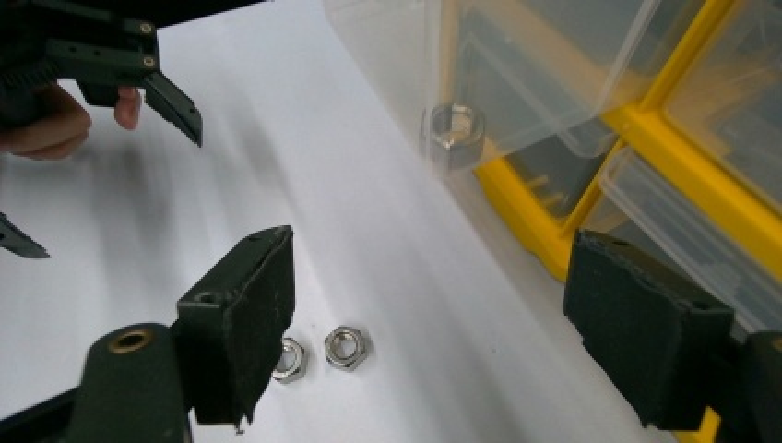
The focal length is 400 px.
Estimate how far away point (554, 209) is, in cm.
23.5
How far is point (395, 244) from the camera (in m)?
0.262
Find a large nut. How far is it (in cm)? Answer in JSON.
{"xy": [345, 355], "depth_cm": 22.5}
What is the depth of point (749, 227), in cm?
12.9
